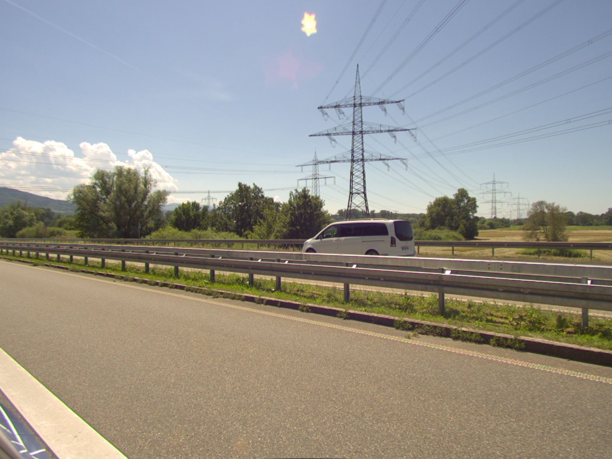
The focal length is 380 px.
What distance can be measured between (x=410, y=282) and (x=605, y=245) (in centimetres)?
1423

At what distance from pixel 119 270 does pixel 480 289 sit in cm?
1393

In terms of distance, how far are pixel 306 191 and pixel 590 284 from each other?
3788 centimetres

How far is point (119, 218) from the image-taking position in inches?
2824

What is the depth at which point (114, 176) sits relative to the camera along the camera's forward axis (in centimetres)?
7526

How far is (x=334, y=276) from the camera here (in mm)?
7525

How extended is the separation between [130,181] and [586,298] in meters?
77.9

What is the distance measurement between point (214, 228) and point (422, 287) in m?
68.8

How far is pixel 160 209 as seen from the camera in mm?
78501

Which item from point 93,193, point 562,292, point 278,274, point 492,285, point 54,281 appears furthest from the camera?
point 93,193

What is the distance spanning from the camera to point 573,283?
5.36 metres

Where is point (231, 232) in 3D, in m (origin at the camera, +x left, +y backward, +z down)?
(13.67, -70.26, 0.55)

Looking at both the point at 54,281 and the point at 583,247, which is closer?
the point at 54,281

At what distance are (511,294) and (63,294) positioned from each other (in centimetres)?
1004

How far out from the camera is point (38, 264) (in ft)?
61.4

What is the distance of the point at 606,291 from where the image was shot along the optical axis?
186 inches

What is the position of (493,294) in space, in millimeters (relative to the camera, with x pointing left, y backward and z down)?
(-2744, -5566, 930)

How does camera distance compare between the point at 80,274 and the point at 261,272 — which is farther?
the point at 80,274

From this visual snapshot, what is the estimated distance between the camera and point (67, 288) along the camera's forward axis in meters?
10.9

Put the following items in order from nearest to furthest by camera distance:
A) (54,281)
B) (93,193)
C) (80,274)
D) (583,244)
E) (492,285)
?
(492,285) < (54,281) < (80,274) < (583,244) < (93,193)

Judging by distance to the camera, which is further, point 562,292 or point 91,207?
point 91,207

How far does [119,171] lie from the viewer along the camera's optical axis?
7117 cm

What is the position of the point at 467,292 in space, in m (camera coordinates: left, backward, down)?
(-2.48, -5.81, 0.93)
